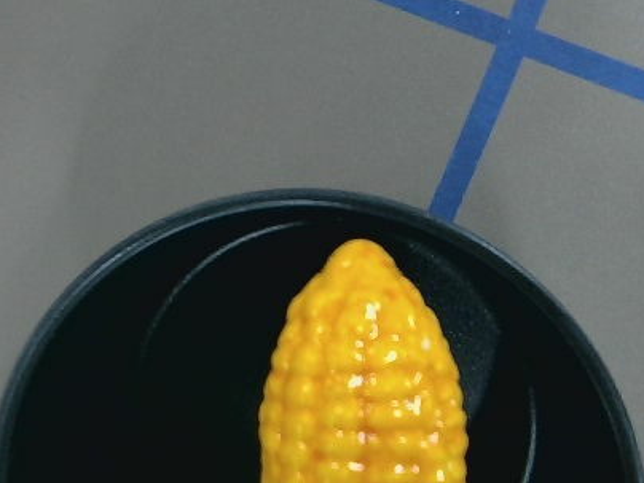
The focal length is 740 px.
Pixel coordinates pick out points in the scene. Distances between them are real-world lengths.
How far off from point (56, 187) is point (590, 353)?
0.649 feet

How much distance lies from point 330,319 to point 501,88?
0.391 feet

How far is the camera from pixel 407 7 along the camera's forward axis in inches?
10.34

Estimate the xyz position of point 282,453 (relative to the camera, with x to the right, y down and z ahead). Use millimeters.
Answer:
(-10, 55, 191)

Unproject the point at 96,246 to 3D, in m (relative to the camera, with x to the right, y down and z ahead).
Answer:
(-0.086, 0.002, 0.277)

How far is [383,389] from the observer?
0.611 feet

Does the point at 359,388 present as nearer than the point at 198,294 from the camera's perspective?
Yes

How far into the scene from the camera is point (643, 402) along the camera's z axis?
0.267 metres

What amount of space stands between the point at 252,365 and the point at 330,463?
0.092 meters

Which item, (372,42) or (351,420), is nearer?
(351,420)

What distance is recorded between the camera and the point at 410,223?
186 millimetres

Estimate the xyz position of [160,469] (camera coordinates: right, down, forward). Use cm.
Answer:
(-6.1, 8.6, 27.6)

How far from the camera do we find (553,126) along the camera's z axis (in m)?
0.262

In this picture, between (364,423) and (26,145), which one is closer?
(364,423)

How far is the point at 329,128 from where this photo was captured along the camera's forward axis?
268 mm

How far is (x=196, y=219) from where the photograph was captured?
0.617 ft

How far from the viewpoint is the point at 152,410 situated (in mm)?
275

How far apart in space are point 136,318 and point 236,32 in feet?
0.361

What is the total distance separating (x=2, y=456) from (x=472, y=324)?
15.5 cm

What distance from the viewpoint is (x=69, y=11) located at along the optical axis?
0.272m

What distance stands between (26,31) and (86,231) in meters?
0.079
